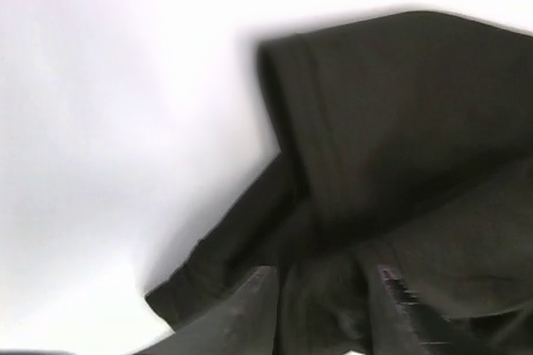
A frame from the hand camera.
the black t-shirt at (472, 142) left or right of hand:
right
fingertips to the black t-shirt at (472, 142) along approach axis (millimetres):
97
